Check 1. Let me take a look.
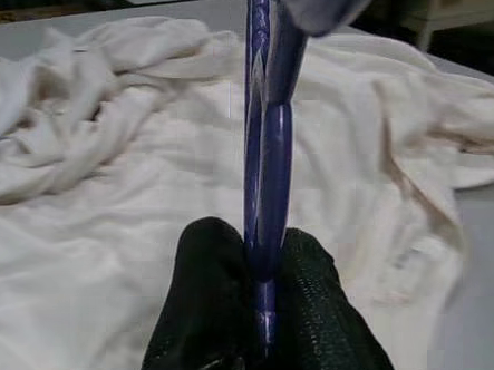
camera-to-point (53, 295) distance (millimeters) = 197
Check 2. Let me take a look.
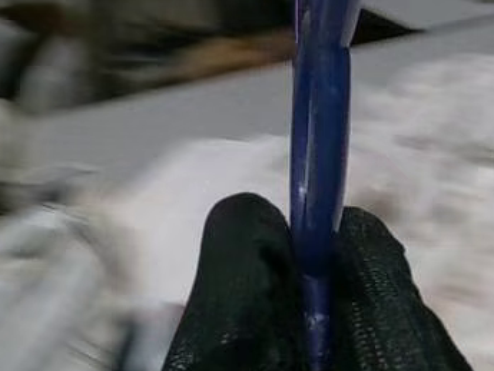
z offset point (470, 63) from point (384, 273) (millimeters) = 418
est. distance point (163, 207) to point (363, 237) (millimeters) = 289
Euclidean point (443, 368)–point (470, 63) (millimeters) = 477
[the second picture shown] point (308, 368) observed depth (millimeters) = 67
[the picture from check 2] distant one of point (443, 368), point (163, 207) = point (163, 207)
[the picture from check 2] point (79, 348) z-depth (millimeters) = 244
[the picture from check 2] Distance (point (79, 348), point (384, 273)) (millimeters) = 200
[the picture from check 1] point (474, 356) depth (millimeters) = 199
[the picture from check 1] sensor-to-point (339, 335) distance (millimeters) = 62
